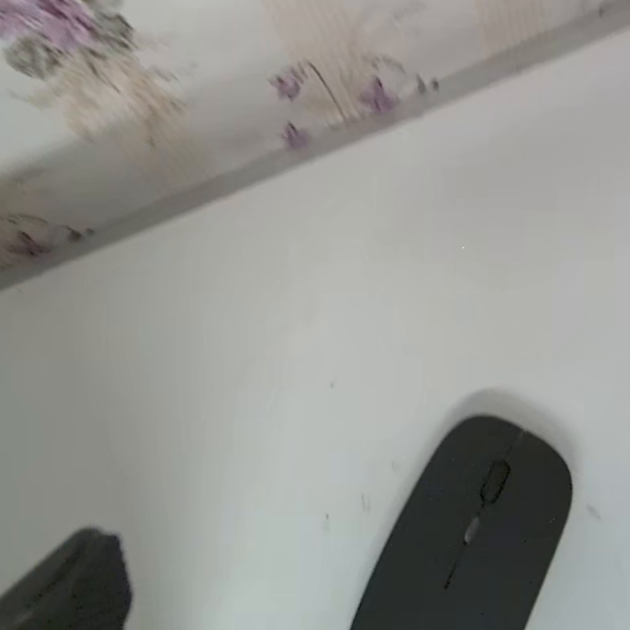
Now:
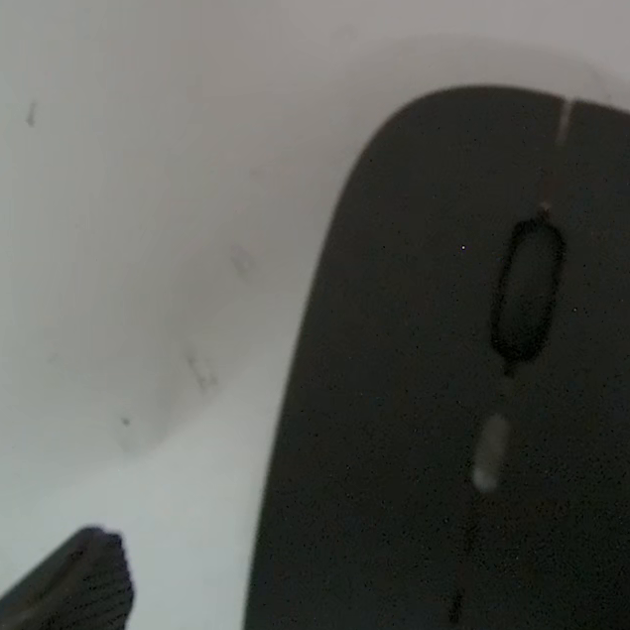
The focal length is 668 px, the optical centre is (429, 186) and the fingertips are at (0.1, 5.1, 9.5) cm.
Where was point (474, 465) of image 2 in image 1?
[465, 533]
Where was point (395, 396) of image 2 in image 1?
[443, 510]
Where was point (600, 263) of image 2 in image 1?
[520, 482]
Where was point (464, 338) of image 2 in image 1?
[470, 493]
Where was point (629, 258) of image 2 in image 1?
[530, 484]
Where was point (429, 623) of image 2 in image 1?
[434, 598]
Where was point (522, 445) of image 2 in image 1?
[480, 538]
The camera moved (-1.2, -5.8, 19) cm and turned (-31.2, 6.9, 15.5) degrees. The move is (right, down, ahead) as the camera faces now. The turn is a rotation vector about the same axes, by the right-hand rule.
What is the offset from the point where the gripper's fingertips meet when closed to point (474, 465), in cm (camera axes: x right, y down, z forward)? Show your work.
Match in image 1: (465, 533)
Lens distortion: small, but non-square pixels can throw off triangulation
Depth by eye ≈ 8.4 cm
Right of the camera ≈ 0.6 cm
Down from the camera ≈ 3.3 cm
Offset = (right, down, depth) - fingertips = (0.6, 3.3, 8.4) - (0.1, 5.1, 9.5) = (0.5, -1.8, -1.1) cm
Between the fingers? no
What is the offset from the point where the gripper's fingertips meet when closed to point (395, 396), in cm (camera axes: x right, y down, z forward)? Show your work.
Match in image 1: (443, 510)
Lens distortion: small, but non-square pixels can throw off triangulation
Depth by eye ≈ 8.6 cm
Right of the camera ≈ -0.4 cm
Down from the camera ≈ 2.5 cm
Offset = (right, down, depth) - fingertips = (-0.4, 2.5, 8.6) - (0.1, 5.1, 9.5) = (-0.5, -2.6, -0.9) cm
Between the fingers? no
